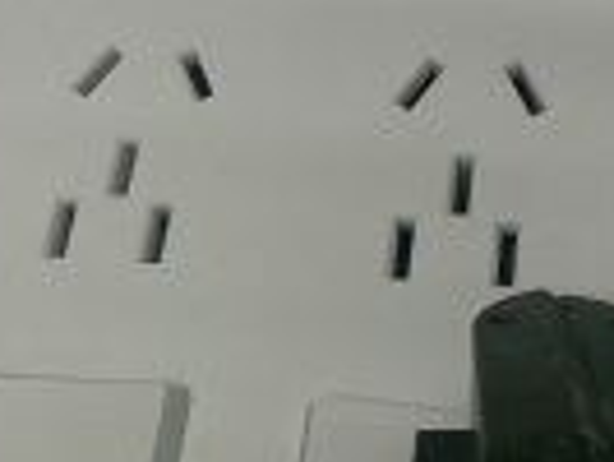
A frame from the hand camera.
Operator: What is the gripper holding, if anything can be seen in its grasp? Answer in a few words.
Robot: Nothing that can be seen
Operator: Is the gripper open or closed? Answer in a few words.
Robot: Can't tell from this view
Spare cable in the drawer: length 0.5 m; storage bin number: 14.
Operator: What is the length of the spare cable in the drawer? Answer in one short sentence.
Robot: The spare cable in the drawer is 0.5 m long.
Operator: need distance pixel <6, 376> to the power strip at <251, 265>
Give it in cm. Leave out the unit.
Robot: 3.2
Operator: Which of these two is further from the camera: pixel <482, 348>, pixel <288, 187>?
Robot: pixel <288, 187>
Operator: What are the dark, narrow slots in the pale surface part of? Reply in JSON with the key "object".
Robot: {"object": "electrical sockets"}
